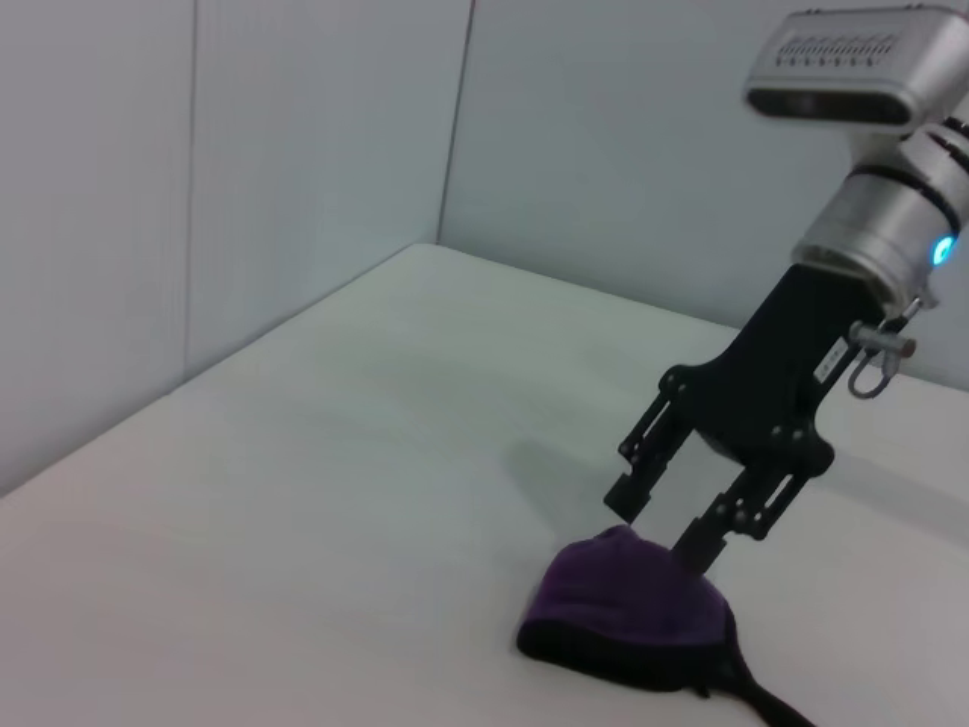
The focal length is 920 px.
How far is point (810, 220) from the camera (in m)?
0.764
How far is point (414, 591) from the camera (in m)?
0.437
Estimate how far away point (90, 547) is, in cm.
42.5
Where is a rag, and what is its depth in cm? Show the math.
Pixel: (629, 608)
Endpoints: (662, 691), (697, 573)
Span in the image = sqrt((697 - 662)^2 + (691 - 573)^2) = 123 px
True span ≈ 5.7 cm
Distance from the camera = focal length * true span / span in the image = 920 * 5.7 / 123 = 42.6 cm
